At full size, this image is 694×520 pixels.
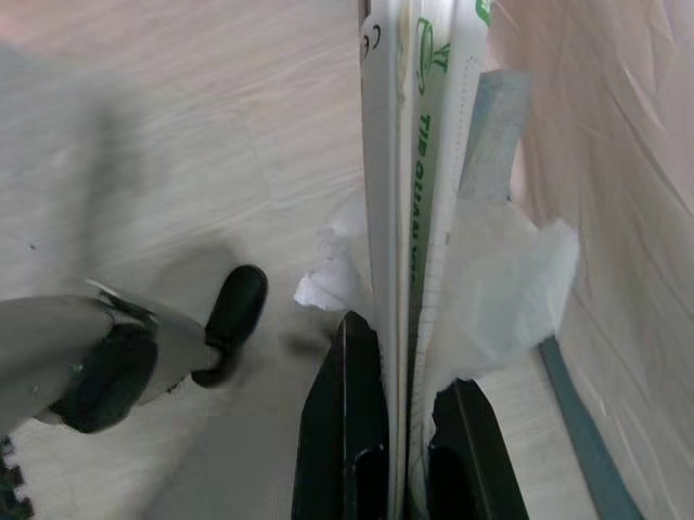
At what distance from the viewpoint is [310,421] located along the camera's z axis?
0.07 meters

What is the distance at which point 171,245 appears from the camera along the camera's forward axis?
683mm

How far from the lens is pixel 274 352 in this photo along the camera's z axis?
0.66 metres

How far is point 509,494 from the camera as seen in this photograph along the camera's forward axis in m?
0.06

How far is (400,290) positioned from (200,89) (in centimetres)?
71.4

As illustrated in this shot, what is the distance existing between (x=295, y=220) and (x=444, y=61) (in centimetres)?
60.5

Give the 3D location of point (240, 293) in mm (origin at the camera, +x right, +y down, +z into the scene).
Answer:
(-160, 60, 655)

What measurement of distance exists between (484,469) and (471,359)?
0.060ft

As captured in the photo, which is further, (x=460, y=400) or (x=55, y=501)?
(x=55, y=501)

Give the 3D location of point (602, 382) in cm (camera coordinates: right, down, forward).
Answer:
(33.5, 17.1, 57.6)

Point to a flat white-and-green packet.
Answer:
[418,185]

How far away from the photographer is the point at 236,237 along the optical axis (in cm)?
67.4

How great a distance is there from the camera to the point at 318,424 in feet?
0.22

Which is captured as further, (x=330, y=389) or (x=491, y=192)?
(x=491, y=192)

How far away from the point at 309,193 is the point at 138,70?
1.138 feet

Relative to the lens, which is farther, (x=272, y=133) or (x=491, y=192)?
(x=272, y=133)

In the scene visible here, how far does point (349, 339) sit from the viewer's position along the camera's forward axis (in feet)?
0.26

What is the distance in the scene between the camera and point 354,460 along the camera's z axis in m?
0.06
